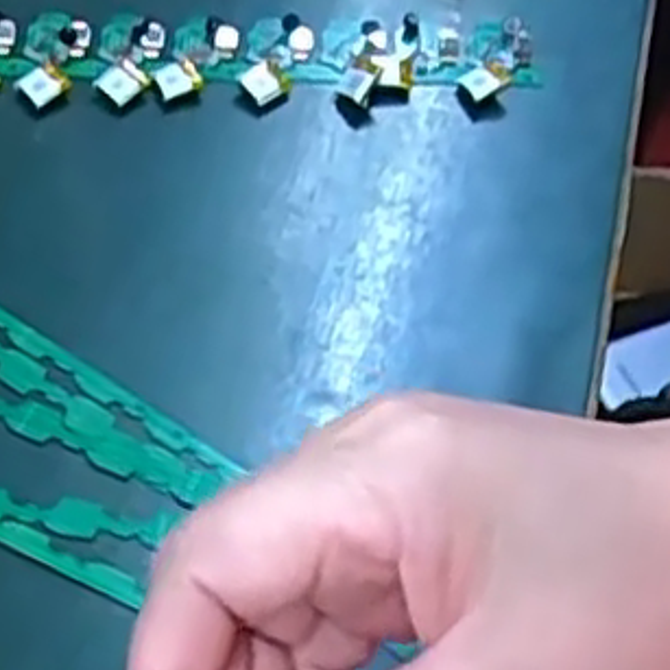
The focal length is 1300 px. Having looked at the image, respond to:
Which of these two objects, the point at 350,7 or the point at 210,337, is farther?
the point at 350,7

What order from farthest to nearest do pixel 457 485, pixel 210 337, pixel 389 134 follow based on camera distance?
1. pixel 389 134
2. pixel 210 337
3. pixel 457 485

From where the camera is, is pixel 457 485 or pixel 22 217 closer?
pixel 457 485

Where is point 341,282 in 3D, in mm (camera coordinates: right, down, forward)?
(2, -18, 434)

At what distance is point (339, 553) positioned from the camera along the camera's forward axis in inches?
9.16

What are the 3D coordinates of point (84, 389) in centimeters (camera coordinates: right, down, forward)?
(-7.8, 1.7, 40.2)

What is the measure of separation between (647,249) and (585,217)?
0.271m

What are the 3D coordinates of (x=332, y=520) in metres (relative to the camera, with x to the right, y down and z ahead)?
(0.000, 0.033, 0.231)

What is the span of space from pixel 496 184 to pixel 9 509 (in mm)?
203

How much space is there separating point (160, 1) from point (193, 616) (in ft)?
1.078

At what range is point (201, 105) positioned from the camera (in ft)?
1.570

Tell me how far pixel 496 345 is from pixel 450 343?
0.015 metres

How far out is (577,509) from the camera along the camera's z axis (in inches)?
9.13

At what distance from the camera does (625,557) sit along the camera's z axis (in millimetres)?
231

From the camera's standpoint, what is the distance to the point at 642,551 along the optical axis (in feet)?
0.762

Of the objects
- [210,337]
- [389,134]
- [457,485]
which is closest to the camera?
[457,485]

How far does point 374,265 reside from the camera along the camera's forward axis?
43.8cm

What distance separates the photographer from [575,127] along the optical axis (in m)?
0.482

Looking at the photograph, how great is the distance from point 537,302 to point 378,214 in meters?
0.063

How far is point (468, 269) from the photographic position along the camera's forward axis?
44.3cm

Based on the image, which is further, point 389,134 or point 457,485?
point 389,134

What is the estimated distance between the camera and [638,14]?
52.4 centimetres

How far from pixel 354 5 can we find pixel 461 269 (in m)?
0.133
